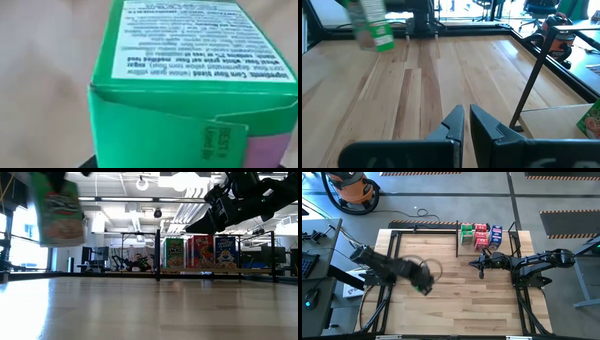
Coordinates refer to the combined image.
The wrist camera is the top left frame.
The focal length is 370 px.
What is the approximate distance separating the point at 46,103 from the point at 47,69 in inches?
1.03

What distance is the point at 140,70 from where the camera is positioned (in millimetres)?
70

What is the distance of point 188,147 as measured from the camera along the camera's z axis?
69mm

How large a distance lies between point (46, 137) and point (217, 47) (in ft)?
0.739

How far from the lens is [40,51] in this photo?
0.261 meters

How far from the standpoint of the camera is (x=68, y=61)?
0.868 feet

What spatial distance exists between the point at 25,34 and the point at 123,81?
0.210 metres

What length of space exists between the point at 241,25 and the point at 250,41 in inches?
0.42

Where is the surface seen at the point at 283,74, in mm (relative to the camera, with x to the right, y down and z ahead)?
(26, -2, 71)

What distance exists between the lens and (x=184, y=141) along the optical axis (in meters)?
0.068

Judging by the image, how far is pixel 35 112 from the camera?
27.4 cm

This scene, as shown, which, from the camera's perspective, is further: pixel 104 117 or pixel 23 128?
pixel 23 128

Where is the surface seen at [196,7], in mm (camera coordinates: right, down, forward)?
(14, -22, 106)

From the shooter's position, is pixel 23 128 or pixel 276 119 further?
pixel 23 128

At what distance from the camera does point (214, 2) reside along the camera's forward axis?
112 millimetres

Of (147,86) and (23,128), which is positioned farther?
(23,128)

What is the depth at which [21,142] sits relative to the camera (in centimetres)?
27.9

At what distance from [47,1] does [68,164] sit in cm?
12.4

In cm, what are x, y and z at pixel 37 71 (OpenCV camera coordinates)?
(-8.0, -0.9, 26.5)

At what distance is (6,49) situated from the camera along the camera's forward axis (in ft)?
0.850
